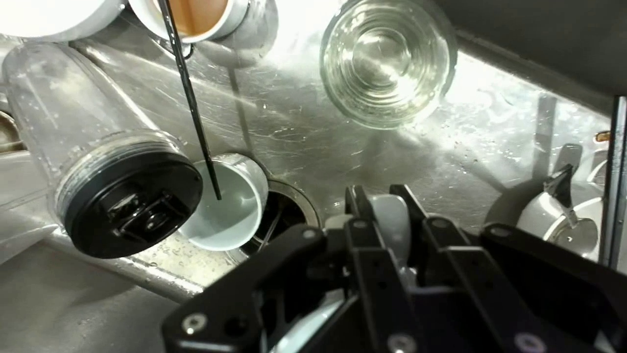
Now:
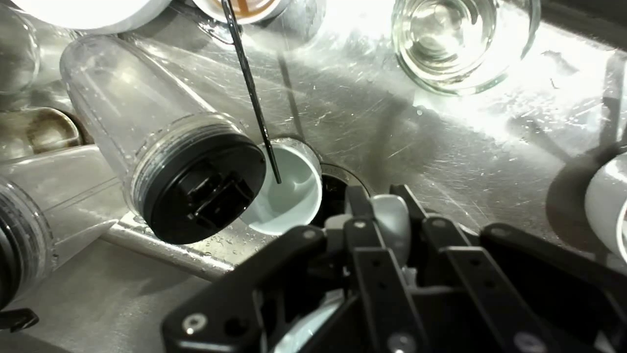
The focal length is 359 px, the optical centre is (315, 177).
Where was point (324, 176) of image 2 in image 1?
[272, 193]
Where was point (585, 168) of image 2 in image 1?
[517, 200]
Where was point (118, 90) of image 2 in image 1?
[54, 100]
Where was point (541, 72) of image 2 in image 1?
[479, 106]
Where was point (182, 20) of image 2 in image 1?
[136, 30]
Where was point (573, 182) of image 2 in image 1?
[507, 211]
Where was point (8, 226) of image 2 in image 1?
out of view
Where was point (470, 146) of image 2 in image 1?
[412, 172]
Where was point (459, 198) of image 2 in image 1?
hidden
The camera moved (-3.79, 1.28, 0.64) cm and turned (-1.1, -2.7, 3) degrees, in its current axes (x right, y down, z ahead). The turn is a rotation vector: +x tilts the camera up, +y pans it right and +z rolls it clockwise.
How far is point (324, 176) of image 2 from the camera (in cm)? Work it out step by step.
Match in image 1: (272, 193)
Lens distortion: small
Corrected for the turn = (272, 193) rotated by (1.1, 2.7, -3) degrees = (290, 188)
Shift in x = 290 - 324 = -34 px
Pixels from centre = 290 - 315 = -25 px
Depth = (focal length * move right - pixels from centre * move ahead) / shift = (359 * (-3.79) - (-25) * 0.64) / (-34) = (-1360.61 - (-16)) / (-34) = -1344.61 / (-34) = 39.5 cm
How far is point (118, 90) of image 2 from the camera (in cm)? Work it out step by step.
Match in image 1: (54, 100)
Lens distortion: small
Corrected for the turn = (54, 100) rotated by (1.1, 2.7, -3) degrees = (74, 108)
Shift in x = 74 - 118 = -44 px
Pixels from centre = 74 - 315 = -241 px
Depth = (focal length * move right - pixels from centre * move ahead) / shift = (359 * (-3.79) - (-241) * 0.64) / (-44) = (-1360.61 - (-154.24)) / (-44) = -1206.37 / (-44) = 27.4 cm
